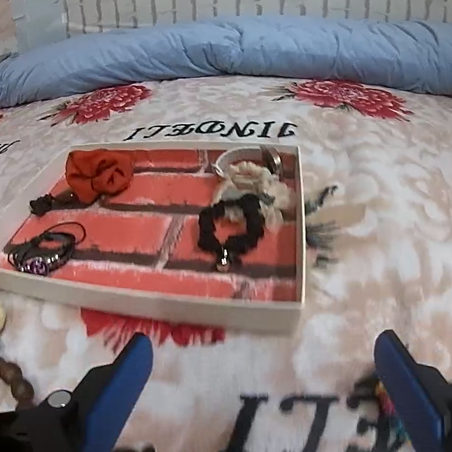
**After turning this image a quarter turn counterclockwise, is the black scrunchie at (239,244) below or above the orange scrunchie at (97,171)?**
Above.

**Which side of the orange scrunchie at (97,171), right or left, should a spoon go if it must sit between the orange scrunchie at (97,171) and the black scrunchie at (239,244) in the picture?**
Right.

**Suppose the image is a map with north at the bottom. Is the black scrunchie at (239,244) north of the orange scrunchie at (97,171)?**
Yes.

